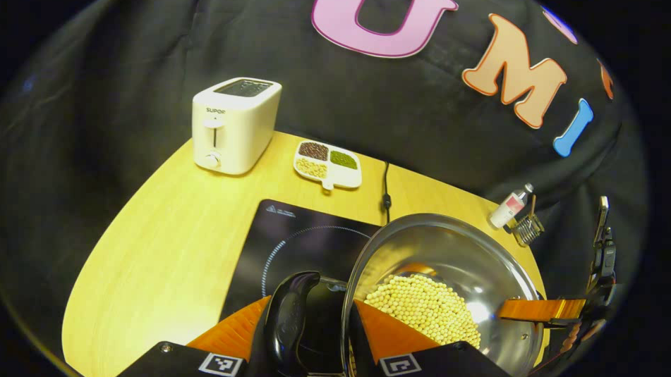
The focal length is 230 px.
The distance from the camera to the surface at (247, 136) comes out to 0.343 m.
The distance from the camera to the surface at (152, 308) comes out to 0.161 m.
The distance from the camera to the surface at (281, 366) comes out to 0.073 m.
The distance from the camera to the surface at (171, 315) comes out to 0.167 m.
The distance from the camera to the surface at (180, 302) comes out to 0.185 m.
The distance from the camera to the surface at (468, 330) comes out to 0.173 m.
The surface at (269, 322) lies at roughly 0.096 m from the camera.
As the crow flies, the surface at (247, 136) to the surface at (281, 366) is 0.356 m.
